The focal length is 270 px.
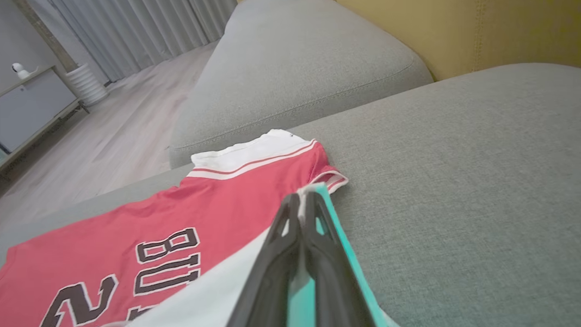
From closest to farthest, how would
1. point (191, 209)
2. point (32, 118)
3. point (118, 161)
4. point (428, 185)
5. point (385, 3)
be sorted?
point (428, 185), point (191, 209), point (385, 3), point (118, 161), point (32, 118)

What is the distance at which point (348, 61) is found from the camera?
1.733 feet

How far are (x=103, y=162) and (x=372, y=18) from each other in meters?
1.582

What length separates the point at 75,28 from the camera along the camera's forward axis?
3.228 m

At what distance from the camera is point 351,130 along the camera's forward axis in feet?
1.014

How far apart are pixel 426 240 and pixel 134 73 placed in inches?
164.19

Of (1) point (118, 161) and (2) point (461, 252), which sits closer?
(2) point (461, 252)

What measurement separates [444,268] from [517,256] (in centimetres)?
4.2

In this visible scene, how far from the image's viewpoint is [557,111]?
0.753 feet

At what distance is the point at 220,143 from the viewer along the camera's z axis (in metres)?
0.527

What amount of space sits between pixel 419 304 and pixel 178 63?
11.226ft

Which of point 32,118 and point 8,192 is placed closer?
point 8,192

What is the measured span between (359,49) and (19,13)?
369.2cm

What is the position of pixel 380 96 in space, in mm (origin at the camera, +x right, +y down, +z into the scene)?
(164, -121, 489)

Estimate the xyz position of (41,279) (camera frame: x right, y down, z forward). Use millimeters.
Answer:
(-259, 120, 268)

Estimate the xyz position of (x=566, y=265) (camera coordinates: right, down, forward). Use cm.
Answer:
(15.3, 5.6, 13.4)

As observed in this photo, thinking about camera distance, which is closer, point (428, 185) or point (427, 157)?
point (428, 185)

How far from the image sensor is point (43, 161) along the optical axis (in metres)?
1.996

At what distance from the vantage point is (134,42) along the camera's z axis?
3.371 meters

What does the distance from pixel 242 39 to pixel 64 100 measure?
239.4 cm

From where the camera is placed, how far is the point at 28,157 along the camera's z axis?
7.413 feet

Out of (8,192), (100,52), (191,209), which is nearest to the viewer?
(191,209)

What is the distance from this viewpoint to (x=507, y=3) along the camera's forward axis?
1.208 ft
